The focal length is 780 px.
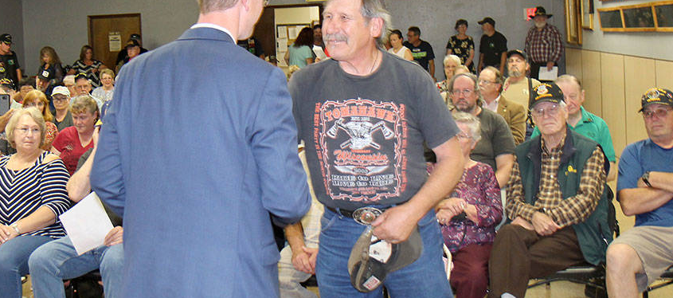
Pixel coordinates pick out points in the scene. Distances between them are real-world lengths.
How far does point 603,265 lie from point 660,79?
384 centimetres

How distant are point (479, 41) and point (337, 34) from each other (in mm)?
10882

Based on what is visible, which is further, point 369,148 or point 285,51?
point 285,51

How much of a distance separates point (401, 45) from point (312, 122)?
26.7 ft

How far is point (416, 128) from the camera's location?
2.24 metres

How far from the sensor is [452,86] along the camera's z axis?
14.2 ft

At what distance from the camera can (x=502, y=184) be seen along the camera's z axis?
151 inches

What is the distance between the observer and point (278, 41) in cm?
1338

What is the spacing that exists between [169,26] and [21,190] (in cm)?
1028

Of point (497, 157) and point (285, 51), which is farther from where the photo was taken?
point (285, 51)

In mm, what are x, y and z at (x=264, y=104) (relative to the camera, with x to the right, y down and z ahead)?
(-145, -89, 1576)

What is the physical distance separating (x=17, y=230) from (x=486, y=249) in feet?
6.94

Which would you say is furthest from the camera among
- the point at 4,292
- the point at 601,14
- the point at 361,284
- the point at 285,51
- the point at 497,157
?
the point at 285,51

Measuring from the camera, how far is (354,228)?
223 cm

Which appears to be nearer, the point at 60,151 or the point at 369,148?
the point at 369,148

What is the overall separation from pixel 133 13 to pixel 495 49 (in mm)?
6241

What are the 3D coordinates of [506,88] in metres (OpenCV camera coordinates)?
(1.34, -0.48, 6.28)

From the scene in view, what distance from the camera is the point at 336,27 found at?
2194 millimetres

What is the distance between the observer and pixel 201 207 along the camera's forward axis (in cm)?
155

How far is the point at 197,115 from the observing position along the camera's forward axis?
156 centimetres

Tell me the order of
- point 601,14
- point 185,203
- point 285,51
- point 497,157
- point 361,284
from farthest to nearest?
point 285,51, point 601,14, point 497,157, point 361,284, point 185,203

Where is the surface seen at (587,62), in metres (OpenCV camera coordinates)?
(3.12, -1.08, 9.94)

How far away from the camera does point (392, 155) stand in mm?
2198
